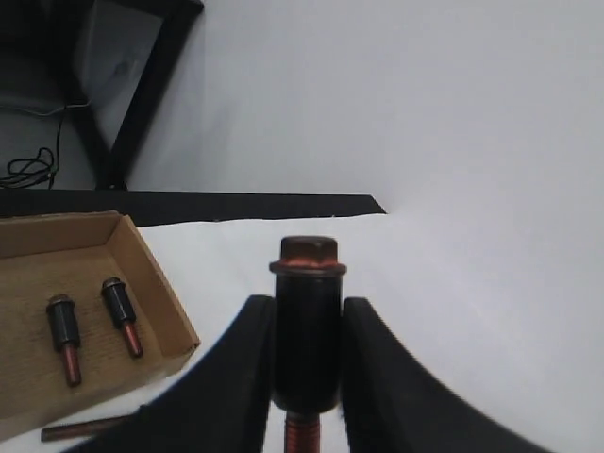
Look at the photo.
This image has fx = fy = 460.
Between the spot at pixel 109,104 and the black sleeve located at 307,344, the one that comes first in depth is the black sleeve located at 307,344.
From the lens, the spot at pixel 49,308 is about 35 centimeters away.
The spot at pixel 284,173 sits 105 centimeters from the camera.
